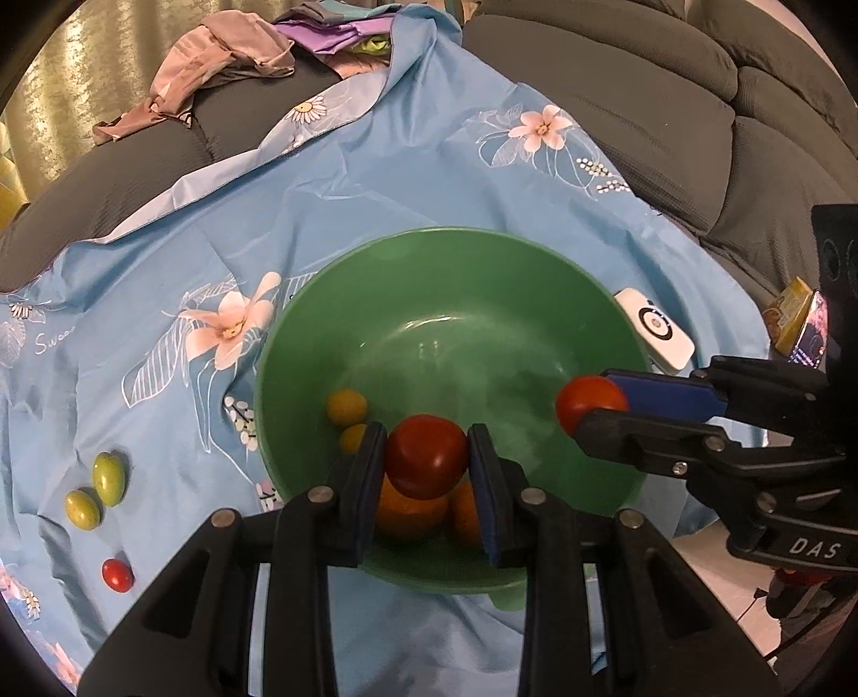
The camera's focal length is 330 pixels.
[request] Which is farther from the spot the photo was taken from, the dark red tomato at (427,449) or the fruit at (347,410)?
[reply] The fruit.
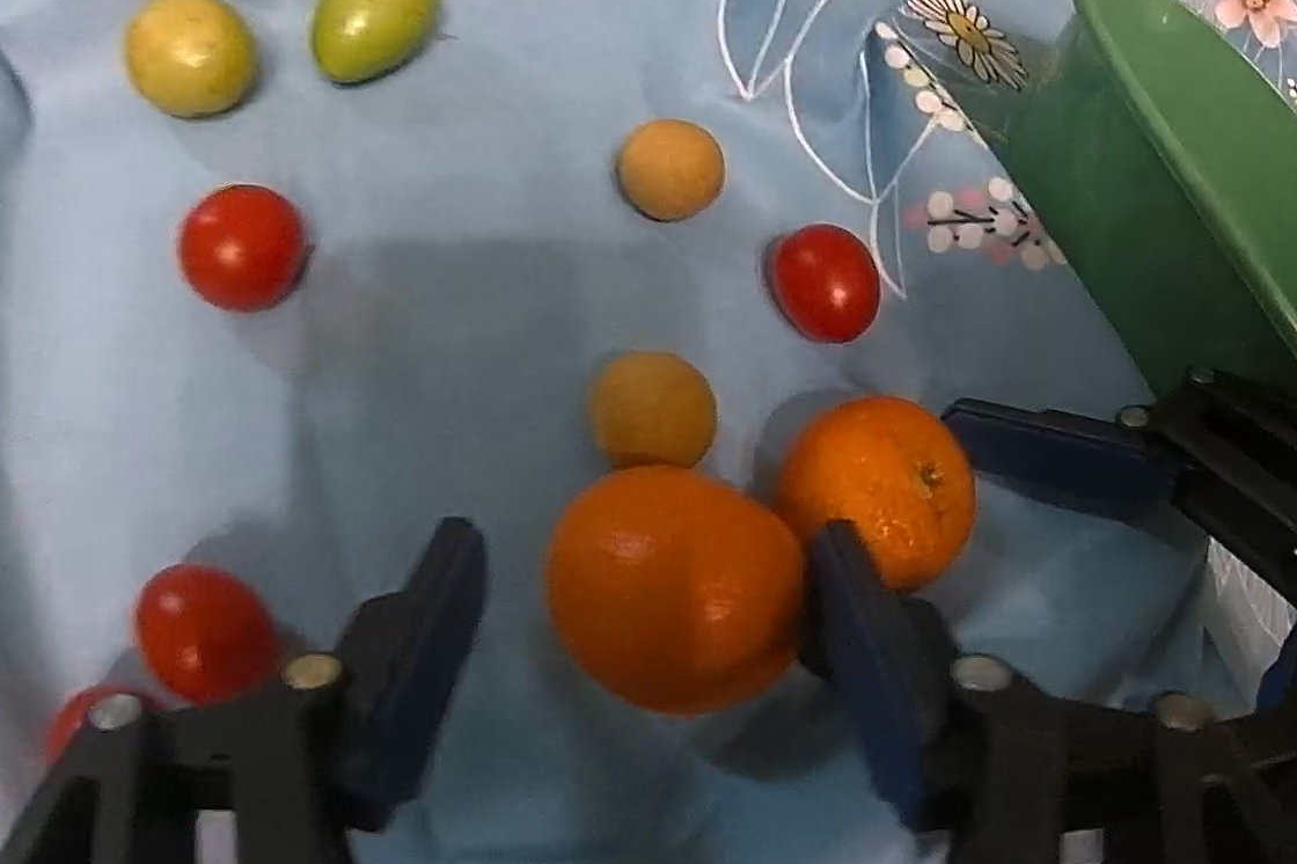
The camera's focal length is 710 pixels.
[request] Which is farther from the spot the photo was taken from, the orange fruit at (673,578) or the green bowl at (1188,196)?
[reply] The green bowl.
